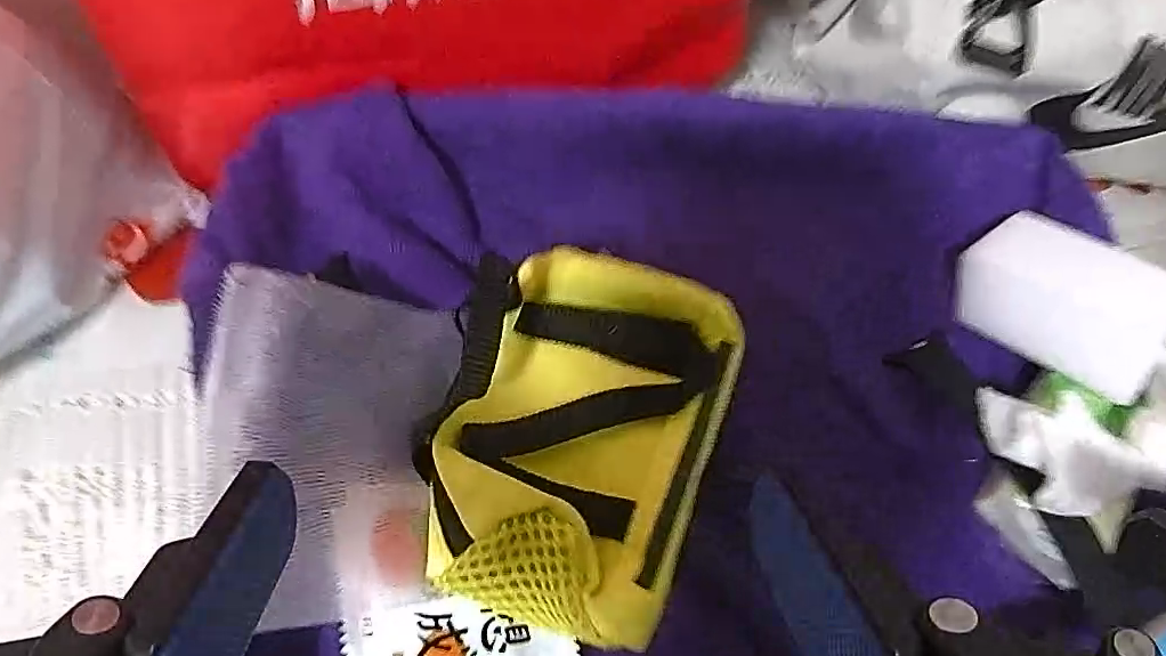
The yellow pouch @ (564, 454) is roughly 7 cm across.
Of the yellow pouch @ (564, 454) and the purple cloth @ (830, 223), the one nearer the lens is the yellow pouch.
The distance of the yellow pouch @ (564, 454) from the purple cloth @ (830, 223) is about 14 cm.
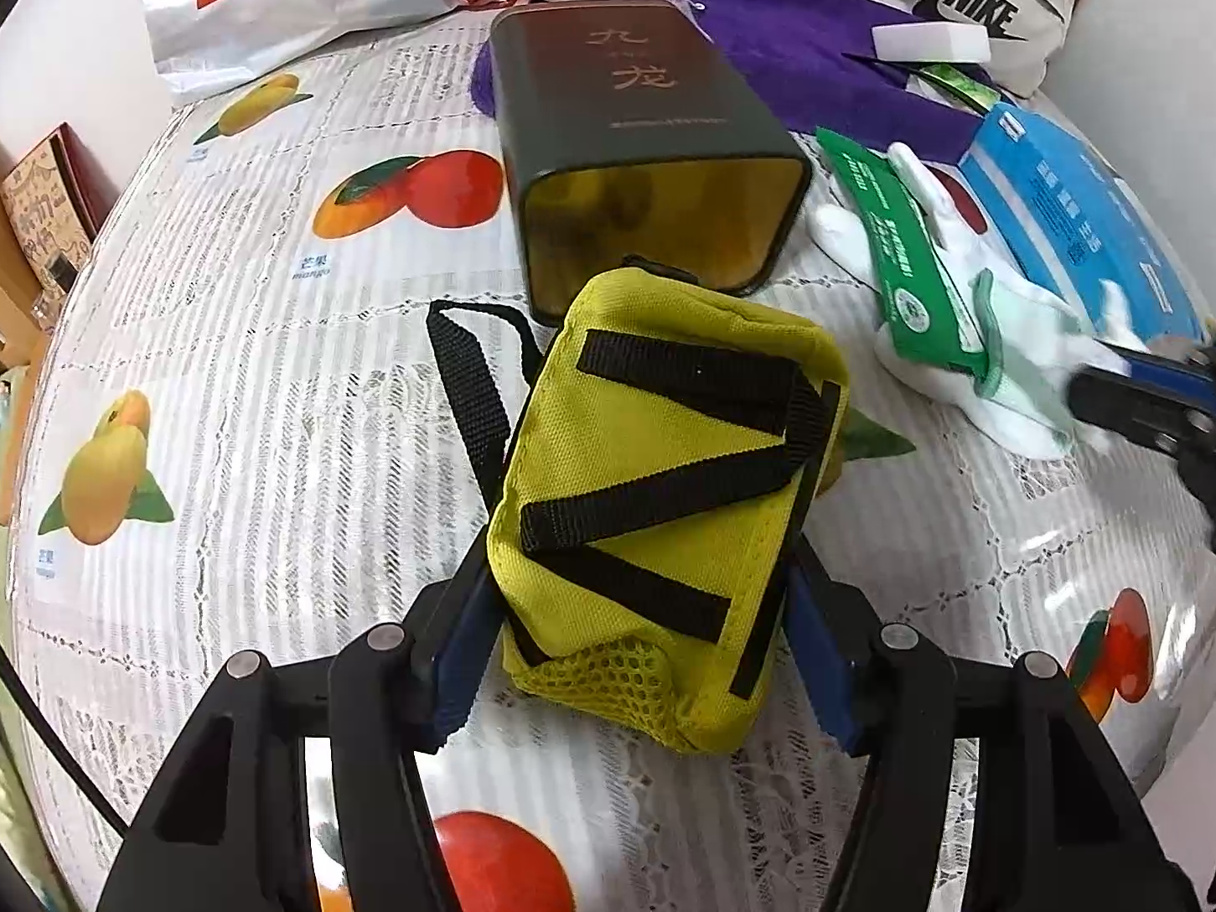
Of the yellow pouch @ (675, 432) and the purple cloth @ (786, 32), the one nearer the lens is the yellow pouch.
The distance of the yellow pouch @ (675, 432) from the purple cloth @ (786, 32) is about 34 cm.
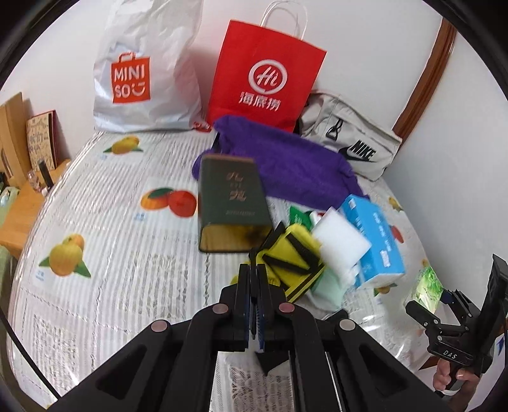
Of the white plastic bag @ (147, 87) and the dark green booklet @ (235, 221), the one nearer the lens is the dark green booklet.
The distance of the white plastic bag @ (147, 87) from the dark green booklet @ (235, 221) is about 29 cm.
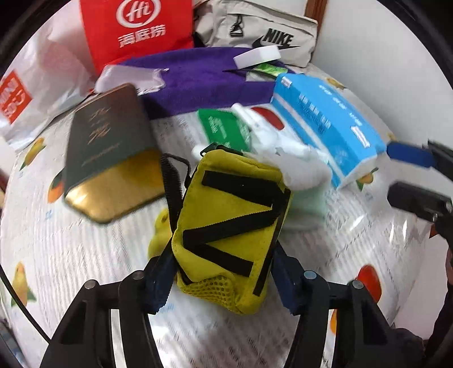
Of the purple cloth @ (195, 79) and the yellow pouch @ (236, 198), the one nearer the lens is the yellow pouch.
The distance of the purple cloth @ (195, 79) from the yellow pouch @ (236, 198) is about 24 cm.
